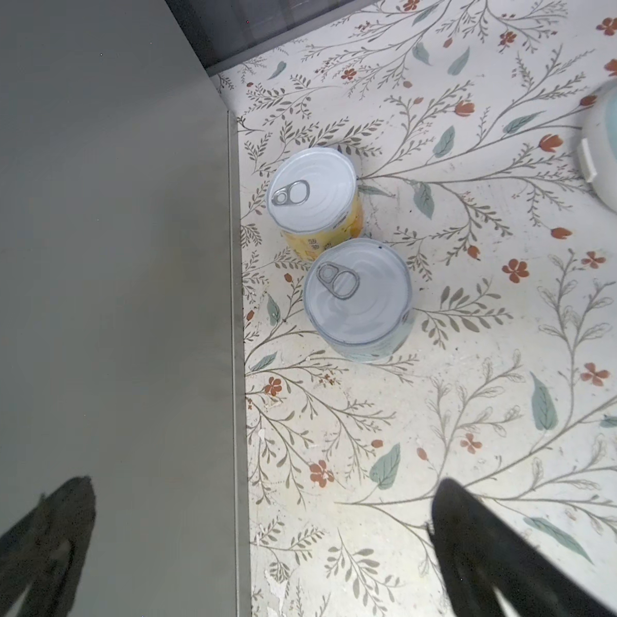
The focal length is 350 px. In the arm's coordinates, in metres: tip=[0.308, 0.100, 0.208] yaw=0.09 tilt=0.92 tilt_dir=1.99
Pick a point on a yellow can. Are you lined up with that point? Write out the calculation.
Yellow can: pixel (312, 196)
Where the gripper would land if lowered straight down: (359, 465)
Offset right in the picture ≈ -0.008 m
Offset up in the picture ≈ 0.188 m
Picture right, in the arm's axes = (cos(yaw), sin(yaw)) = (cos(0.09), sin(0.09)) = (0.996, 0.090)
Picture up, in the arm's axes = (-sin(yaw), cos(yaw)) = (-0.090, 0.996)
Move = offset right × picture right + offset up × picture up = -0.008 × (0.996, 0.090) + 0.188 × (-0.090, 0.996) = (-0.025, 0.187) m
Goal = tip + move = (0.308, 0.100) + (-0.025, 0.187) = (0.283, 0.287) m
Length of the move = √((-0.025)² + 0.187²) = 0.189 m
Lined up (within 0.02 m)? 0.189 ≥ 0.02, so no
